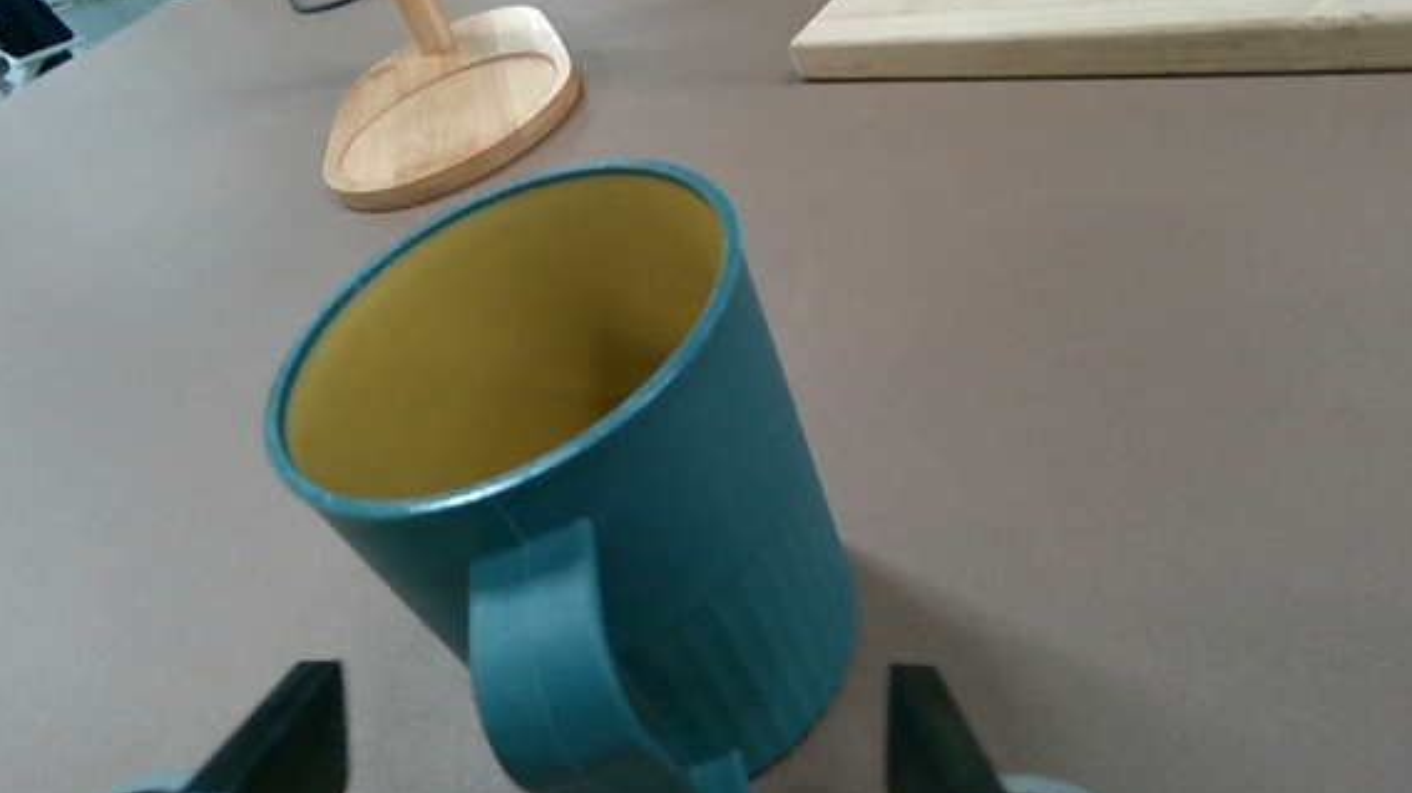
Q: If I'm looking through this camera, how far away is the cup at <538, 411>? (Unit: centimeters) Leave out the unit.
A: 20.7
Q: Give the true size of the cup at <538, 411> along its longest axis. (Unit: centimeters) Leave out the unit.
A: 12.1
